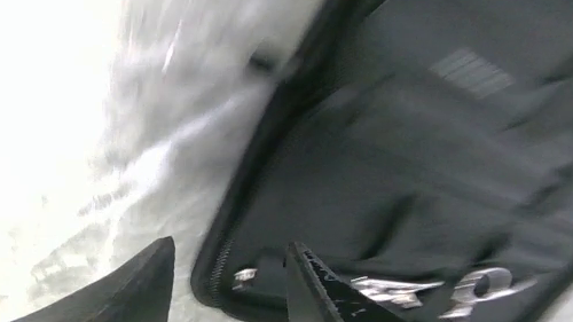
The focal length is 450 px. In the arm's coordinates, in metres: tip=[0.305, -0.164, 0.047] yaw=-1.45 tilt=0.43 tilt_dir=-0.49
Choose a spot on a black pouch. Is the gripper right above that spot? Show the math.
Black pouch: at (433, 144)
Going straight down, the gripper lands at: (208, 191)
Gap right in the image ≈ 0.100 m
Gap up in the image ≈ 0.012 m
Image right, in the arm's axes = (cos(yaw), sin(yaw)) = (cos(-1.45), sin(-1.45)) = (0.121, -0.993)
Image up, in the arm's axes = (-sin(yaw), cos(yaw)) = (0.993, 0.121)
Move = gap right × image right + gap up × image up = 0.100 × (0.121, -0.993) + 0.012 × (0.993, 0.121) = (0.024, -0.098) m
Goal = tip + move = (0.305, -0.164) + (0.024, -0.098) = (0.329, -0.262) m
Length of the move = √(0.024² + (-0.098)²) = 0.101 m
Lined up (within 0.02 m)? 0.101 ≥ 0.02, so no
